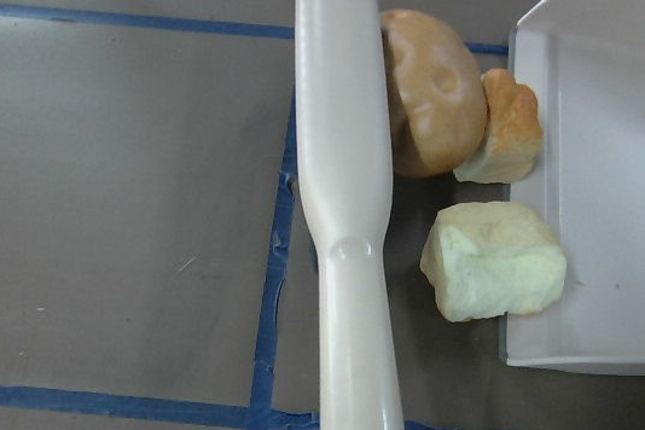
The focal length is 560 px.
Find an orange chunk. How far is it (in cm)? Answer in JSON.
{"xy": [510, 121], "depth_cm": 27.2}
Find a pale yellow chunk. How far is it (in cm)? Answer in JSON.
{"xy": [493, 259], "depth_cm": 24.4}
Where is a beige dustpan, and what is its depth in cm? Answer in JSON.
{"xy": [620, 181], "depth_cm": 30.9}
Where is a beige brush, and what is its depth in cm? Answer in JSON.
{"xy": [348, 303], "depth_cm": 17.1}
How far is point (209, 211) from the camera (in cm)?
29.9
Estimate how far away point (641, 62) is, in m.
0.334
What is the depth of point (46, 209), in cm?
29.8
